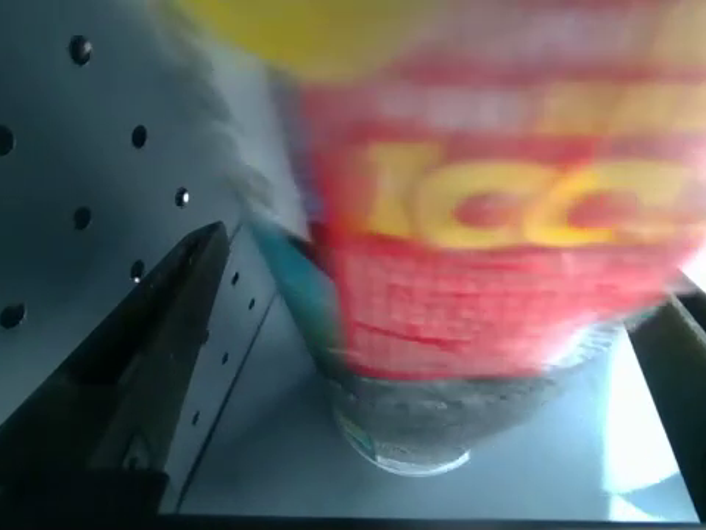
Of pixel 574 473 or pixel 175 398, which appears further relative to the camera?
pixel 574 473

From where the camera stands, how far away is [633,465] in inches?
6.84

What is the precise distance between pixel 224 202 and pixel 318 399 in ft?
0.29

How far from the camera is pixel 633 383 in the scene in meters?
0.19

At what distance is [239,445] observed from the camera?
18.9 centimetres

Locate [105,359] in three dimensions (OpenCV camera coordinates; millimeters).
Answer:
(-41, 16, 81)

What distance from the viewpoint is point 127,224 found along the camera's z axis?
12.5 centimetres

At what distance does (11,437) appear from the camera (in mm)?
68

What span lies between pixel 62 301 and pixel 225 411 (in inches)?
3.94

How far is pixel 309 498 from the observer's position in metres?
0.18

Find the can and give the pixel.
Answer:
(496, 265)

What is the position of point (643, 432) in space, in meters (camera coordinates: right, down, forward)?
(0.114, 0.065, 0.180)

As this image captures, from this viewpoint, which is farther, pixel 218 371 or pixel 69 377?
pixel 218 371

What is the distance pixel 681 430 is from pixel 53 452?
0.344 feet

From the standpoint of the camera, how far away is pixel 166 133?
0.13 m

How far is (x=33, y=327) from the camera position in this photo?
10.6 centimetres

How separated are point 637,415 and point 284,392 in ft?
0.47

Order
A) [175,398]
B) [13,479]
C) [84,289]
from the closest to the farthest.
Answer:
[13,479] → [175,398] → [84,289]
